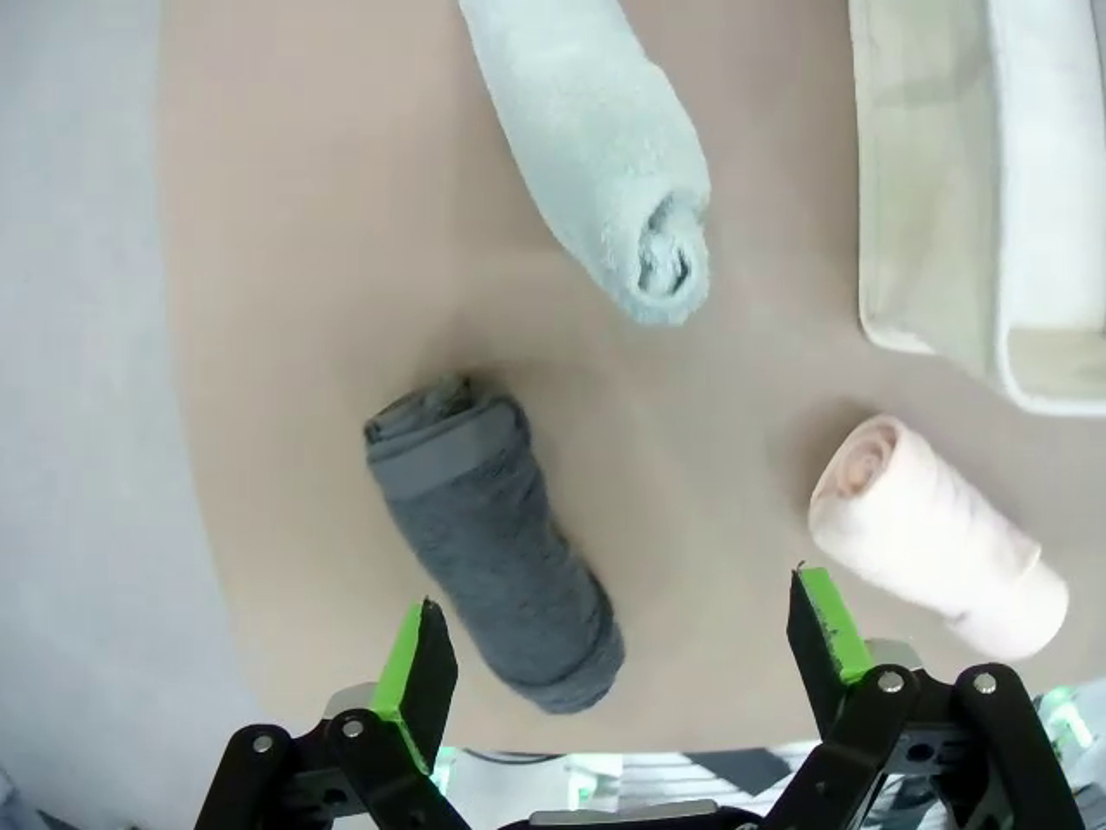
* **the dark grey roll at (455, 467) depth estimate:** 29.3 centimeters
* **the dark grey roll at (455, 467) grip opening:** 6.8 centimeters
